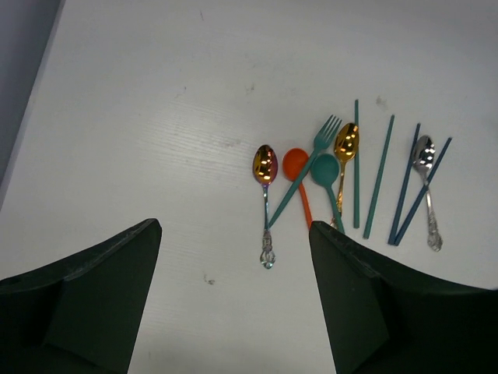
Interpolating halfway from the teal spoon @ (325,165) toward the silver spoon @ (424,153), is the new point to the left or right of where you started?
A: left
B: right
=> B: right
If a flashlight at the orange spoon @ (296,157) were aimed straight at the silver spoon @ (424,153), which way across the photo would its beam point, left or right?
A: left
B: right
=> B: right
